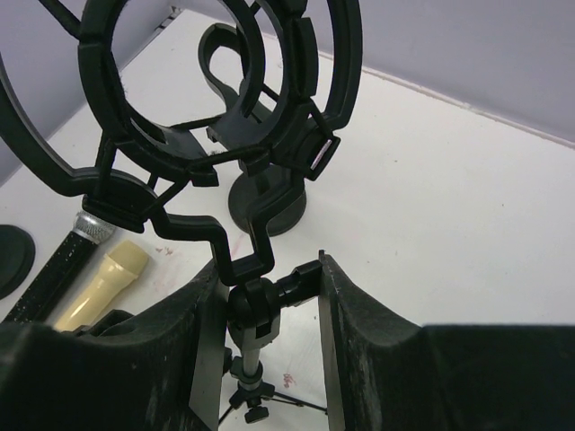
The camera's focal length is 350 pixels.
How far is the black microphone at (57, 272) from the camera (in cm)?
43.8
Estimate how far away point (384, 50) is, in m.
0.563
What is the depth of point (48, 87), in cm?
60.2
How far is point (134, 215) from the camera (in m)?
0.096
